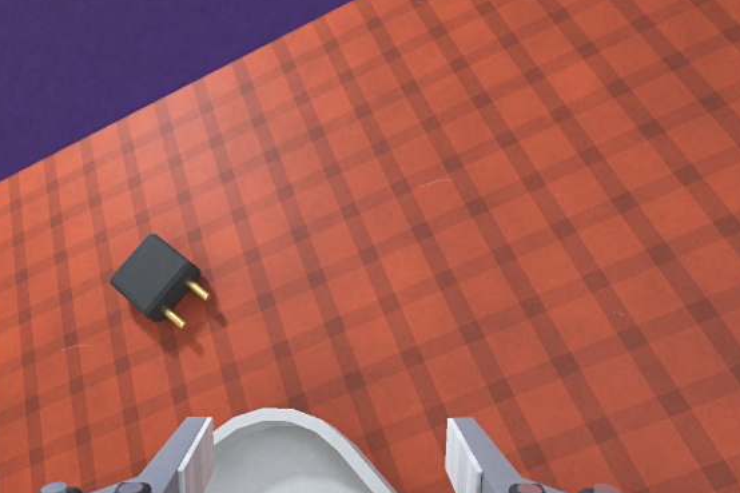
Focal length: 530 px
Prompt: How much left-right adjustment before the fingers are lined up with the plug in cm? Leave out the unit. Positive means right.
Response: -9.1

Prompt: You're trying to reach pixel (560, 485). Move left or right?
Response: right

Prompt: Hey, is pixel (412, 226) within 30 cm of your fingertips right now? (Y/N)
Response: Y

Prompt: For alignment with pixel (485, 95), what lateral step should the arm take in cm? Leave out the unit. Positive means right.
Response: 8.3

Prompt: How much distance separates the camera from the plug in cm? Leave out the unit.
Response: 28.1

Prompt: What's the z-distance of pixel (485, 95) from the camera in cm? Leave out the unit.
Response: 28.4

